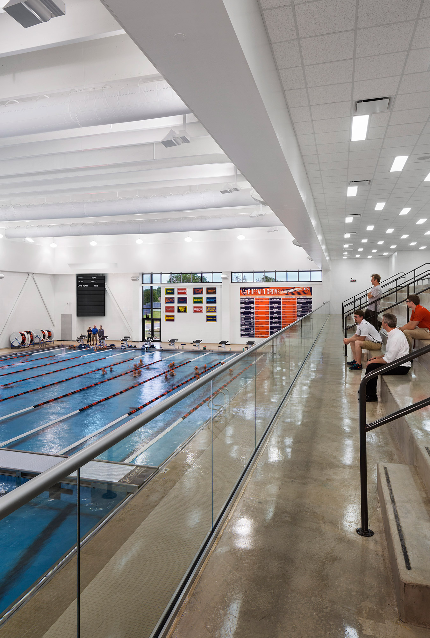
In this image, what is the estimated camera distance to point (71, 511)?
1320 mm

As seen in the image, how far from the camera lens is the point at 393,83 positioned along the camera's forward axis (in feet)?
15.1

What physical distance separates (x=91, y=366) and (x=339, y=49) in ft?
53.0

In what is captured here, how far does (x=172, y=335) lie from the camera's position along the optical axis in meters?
25.1

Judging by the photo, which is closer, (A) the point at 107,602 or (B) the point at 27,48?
(A) the point at 107,602

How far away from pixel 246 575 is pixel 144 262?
23.8 m

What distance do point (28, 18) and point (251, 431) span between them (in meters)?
4.35

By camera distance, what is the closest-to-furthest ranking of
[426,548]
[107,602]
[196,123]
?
[107,602], [426,548], [196,123]

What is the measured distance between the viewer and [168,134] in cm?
752

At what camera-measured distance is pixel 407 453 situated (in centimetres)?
348

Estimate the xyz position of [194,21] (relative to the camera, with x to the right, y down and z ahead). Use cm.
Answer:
(-14, -205, 268)

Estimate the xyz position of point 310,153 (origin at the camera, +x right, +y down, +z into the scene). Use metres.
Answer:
(1.66, -2.89, 6.81)

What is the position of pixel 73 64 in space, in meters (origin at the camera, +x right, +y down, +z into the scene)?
(-2.28, -4.09, 6.27)

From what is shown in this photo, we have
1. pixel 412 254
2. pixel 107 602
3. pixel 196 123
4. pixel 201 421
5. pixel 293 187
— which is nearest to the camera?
pixel 107 602

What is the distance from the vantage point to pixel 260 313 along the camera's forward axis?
23797mm

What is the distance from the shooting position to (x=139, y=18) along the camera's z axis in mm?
2658

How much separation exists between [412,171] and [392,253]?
16671 mm

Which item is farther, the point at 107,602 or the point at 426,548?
the point at 426,548

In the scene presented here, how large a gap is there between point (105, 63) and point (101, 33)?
1170mm

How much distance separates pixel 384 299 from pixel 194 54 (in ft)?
54.2

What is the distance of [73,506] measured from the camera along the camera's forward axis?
1333mm

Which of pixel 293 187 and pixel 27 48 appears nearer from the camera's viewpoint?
pixel 27 48

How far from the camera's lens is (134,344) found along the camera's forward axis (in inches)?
968
